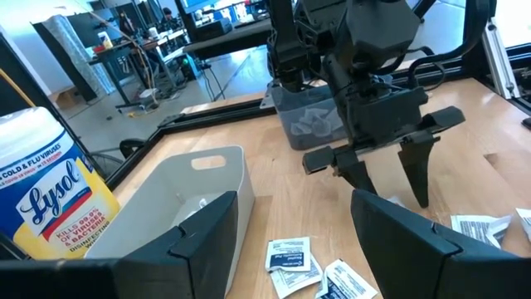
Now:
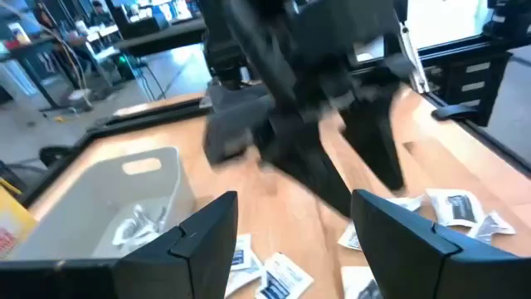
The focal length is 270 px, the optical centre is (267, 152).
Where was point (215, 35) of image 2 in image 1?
[281, 36]
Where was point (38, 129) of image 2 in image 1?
[115, 123]
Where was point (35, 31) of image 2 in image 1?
[117, 38]
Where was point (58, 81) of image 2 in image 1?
[132, 81]
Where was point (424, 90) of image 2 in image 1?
[512, 96]
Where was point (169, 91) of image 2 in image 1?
[226, 91]
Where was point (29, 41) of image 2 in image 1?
[112, 46]
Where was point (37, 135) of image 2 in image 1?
[114, 129]
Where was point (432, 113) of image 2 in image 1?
[523, 122]
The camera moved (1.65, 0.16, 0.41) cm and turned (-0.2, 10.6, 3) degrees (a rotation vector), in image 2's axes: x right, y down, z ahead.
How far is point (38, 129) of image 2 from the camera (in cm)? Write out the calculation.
In image 1: (115, 123)
Lens distortion: small
Without the rotation = (115, 123) rotated by (0.2, -10.6, -3) degrees = (39, 129)
Parallax in x = 39 − 38 = 1 px, too small to triangulate
Depth by eye ≈ 326.7 cm
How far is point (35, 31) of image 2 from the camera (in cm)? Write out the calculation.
In image 1: (117, 38)
Lens distortion: small
Without the rotation = (117, 38) rotated by (0.2, -10.6, -3) degrees = (36, 32)
Parallax in x = 36 − 35 = 1 px, too small to triangulate
Depth by eye ≈ 350.4 cm
